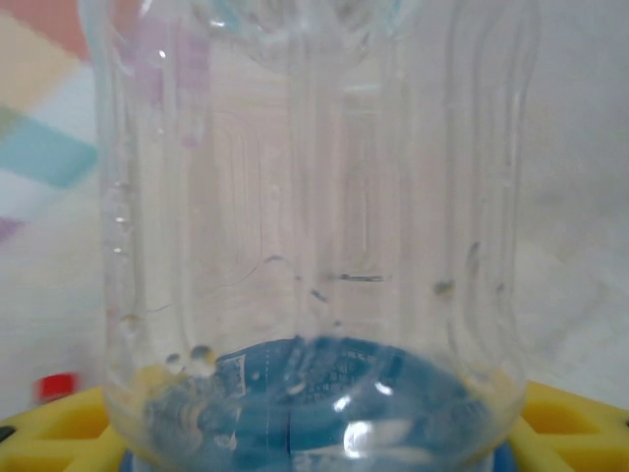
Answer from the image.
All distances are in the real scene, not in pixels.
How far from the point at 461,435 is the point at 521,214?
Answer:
17.9 cm
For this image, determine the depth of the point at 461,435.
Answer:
7.0 cm
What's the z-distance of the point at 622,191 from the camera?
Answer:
19.6 cm
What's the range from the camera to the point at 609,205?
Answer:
19.7 cm
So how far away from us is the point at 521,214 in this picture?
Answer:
21.6 cm
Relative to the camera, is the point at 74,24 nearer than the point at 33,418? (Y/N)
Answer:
N
